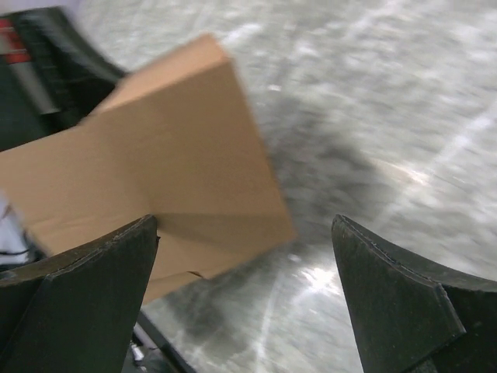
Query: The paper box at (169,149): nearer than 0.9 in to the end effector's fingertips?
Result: No.
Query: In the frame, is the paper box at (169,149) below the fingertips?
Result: No.
